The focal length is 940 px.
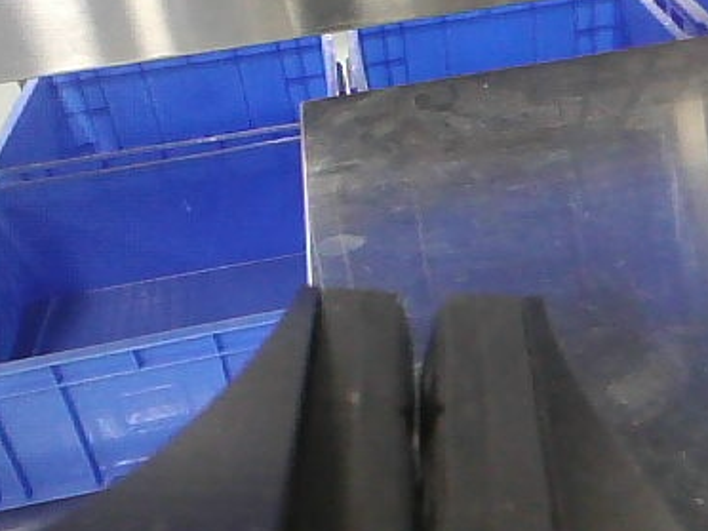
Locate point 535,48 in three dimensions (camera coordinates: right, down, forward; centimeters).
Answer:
(28.0, -33.4, 141.1)

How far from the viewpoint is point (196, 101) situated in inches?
58.01

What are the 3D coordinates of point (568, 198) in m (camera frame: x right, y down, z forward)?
(0.112, -0.035, 0.486)

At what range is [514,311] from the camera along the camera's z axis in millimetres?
109

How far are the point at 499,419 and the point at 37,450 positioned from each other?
0.901m

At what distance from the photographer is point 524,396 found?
94 mm

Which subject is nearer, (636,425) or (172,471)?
(172,471)

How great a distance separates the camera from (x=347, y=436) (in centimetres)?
9.2

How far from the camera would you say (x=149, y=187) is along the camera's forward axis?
1.161 m

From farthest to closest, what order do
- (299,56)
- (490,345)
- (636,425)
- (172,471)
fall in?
(299,56) > (636,425) > (490,345) > (172,471)

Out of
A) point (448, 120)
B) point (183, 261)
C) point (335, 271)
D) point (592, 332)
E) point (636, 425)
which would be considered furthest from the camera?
point (183, 261)

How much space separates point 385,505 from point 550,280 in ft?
1.193

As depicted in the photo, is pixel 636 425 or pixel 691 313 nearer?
pixel 636 425

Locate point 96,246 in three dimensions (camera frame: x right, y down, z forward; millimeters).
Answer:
(-325, -25, 1205)

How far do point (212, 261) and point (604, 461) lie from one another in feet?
3.823

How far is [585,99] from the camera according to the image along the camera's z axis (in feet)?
1.854

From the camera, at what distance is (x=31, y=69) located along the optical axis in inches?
23.34

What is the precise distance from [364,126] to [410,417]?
0.492m

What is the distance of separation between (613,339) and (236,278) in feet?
2.804

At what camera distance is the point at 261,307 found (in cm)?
116.3

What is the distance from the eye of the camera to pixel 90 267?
4.014ft

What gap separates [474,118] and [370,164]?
0.076 meters

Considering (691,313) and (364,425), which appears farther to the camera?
(691,313)
